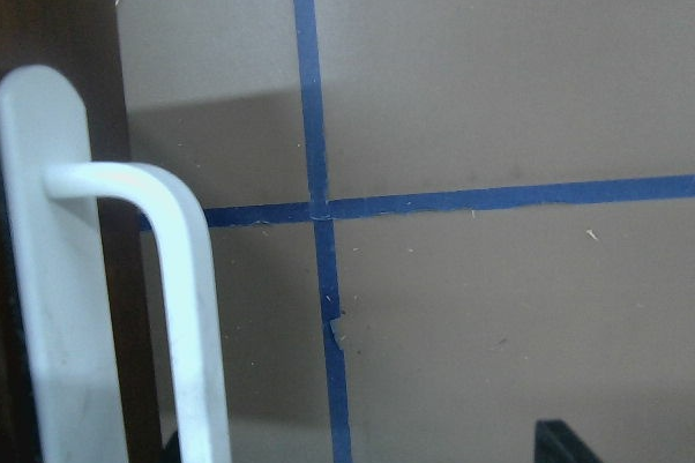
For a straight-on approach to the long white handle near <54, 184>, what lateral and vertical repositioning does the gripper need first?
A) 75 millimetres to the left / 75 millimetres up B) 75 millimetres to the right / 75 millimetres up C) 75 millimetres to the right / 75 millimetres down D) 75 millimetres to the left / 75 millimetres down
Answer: A
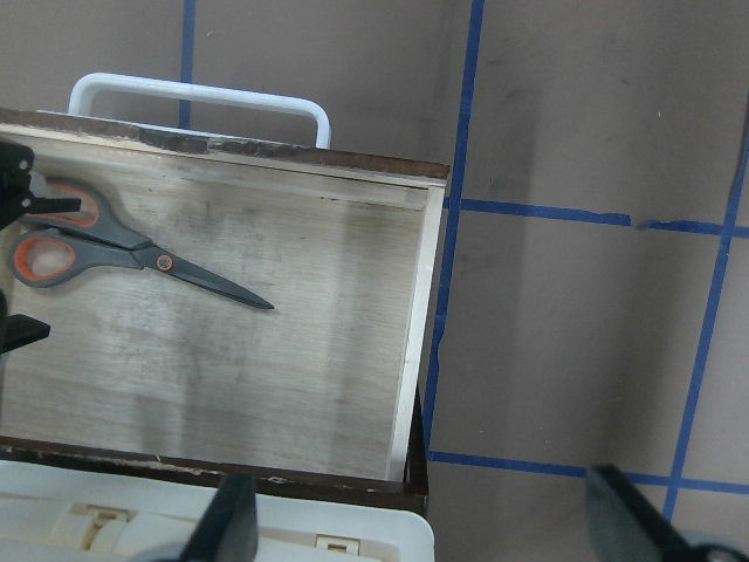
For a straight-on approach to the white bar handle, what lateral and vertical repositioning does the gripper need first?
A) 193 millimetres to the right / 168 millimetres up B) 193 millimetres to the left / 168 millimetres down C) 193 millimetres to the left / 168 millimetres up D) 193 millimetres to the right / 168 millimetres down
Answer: C
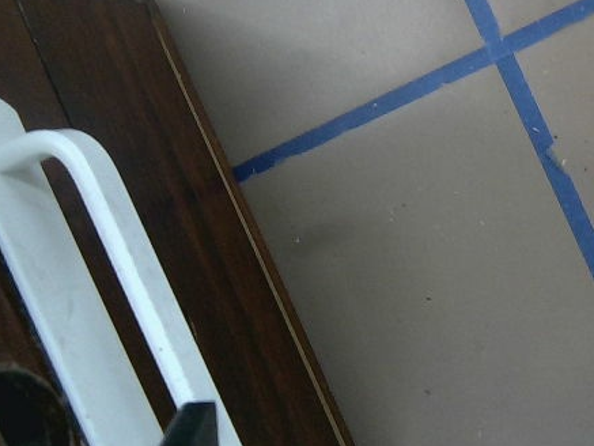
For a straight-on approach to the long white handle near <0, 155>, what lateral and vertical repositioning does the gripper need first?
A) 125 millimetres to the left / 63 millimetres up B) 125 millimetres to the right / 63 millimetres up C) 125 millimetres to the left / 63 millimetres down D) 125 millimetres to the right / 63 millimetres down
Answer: A
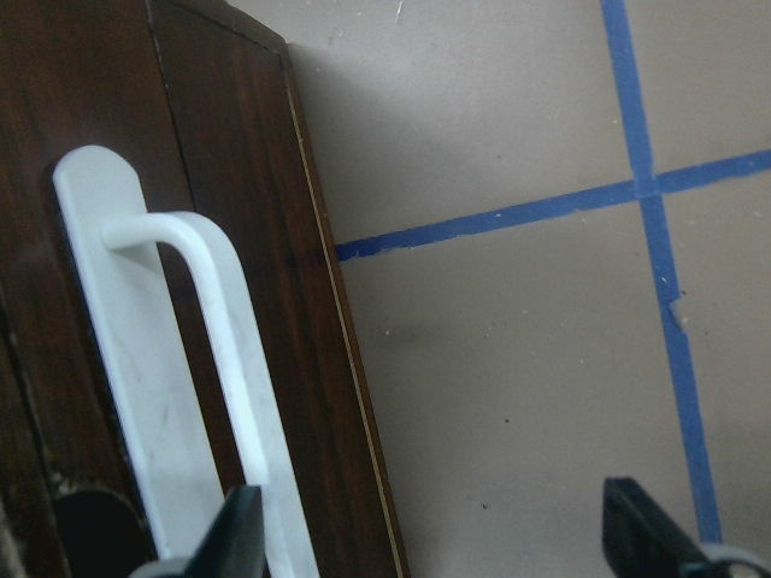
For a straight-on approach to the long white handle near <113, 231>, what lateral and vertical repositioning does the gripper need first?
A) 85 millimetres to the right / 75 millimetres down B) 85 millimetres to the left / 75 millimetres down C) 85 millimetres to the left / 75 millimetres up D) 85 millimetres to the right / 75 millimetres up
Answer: C
